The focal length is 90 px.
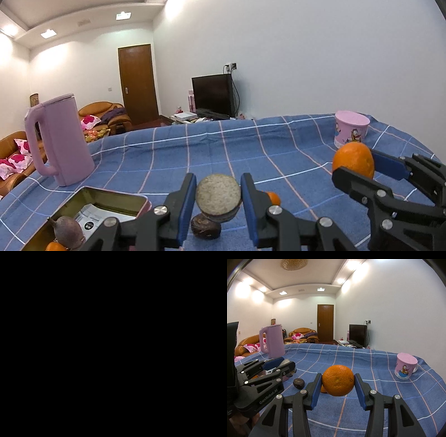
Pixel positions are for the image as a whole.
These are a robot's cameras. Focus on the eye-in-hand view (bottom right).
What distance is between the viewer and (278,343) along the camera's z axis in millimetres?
454

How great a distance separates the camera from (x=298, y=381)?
22.5cm

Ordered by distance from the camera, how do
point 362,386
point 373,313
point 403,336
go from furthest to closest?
point 373,313
point 403,336
point 362,386

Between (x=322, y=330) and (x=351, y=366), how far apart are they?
13.753ft

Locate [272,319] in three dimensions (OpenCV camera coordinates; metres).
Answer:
(-3.413, -1.600, 3.393)

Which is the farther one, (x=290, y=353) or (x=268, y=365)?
(x=290, y=353)

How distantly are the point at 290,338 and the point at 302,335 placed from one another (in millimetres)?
592

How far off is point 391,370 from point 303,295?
483.4cm

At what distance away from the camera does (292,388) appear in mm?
214

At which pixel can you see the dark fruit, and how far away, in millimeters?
(298, 383), 217 millimeters

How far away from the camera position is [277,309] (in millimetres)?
3394

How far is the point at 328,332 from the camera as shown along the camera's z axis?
4.469 metres

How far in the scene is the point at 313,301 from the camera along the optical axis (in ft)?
12.649

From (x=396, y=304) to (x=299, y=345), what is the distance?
1.285 meters

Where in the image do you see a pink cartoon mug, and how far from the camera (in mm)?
[405,368], 233 mm

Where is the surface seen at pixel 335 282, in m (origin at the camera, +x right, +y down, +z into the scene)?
(-0.071, -2.724, 2.726)

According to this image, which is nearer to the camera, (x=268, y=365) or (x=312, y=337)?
(x=268, y=365)

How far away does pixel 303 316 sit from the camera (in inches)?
153.95

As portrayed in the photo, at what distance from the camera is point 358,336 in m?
1.791
